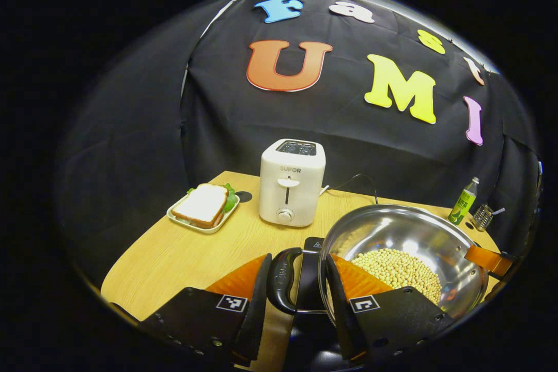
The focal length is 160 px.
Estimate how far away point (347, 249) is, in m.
0.206
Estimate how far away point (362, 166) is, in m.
0.588
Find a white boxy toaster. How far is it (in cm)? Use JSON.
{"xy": [294, 156], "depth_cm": 27.7}
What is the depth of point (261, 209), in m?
0.313
